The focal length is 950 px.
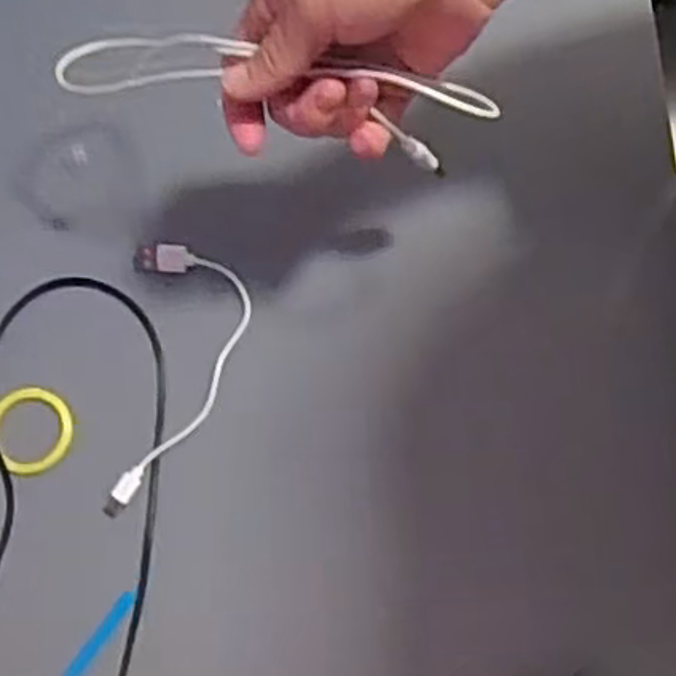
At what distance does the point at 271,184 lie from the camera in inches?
20.31

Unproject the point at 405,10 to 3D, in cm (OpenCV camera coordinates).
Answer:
(2.7, -12.2, 36.0)

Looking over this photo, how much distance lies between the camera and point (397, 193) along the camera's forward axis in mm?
507

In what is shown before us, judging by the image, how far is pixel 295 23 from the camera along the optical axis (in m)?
0.37

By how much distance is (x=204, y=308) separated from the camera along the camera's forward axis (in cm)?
51.3

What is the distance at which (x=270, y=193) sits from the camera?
1.690ft

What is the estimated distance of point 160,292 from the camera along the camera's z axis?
51.8 cm

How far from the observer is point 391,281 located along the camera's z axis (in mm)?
499

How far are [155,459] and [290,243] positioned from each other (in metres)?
0.13

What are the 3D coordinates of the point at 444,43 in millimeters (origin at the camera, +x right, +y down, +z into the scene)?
(44, -117, 382)

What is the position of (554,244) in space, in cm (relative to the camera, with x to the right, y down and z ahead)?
(11.4, -4.8, 48.2)

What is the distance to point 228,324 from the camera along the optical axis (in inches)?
20.03

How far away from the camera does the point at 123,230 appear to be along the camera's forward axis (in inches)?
20.60
